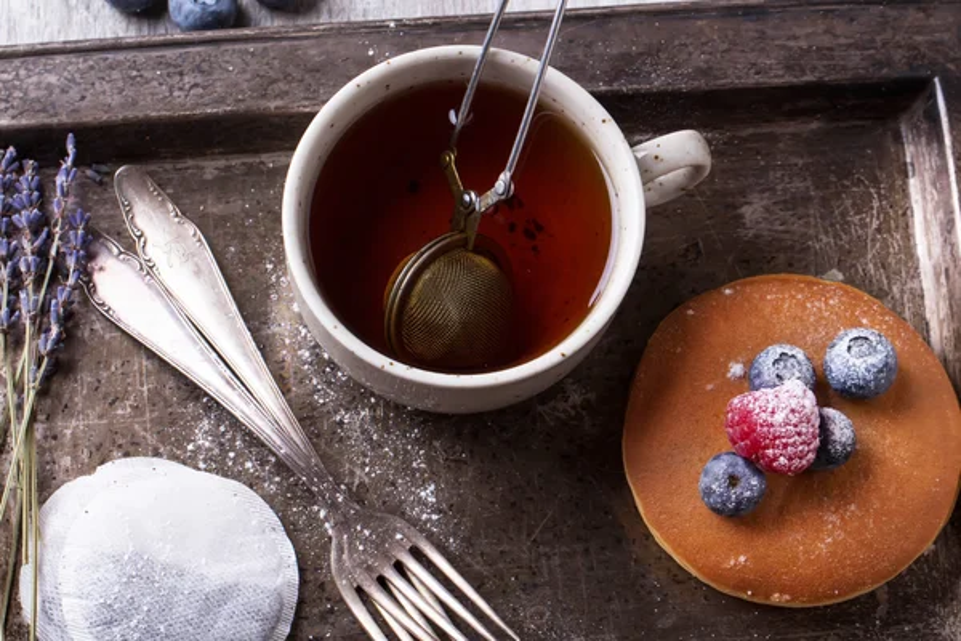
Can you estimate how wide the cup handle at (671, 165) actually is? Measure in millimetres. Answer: 16 mm
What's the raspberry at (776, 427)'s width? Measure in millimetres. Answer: 21 mm
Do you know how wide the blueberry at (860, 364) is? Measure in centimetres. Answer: 1.6 cm
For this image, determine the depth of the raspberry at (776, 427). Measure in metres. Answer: 0.367 m
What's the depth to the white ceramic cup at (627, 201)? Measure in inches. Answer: 14.0 in
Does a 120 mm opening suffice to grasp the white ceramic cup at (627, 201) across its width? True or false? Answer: true
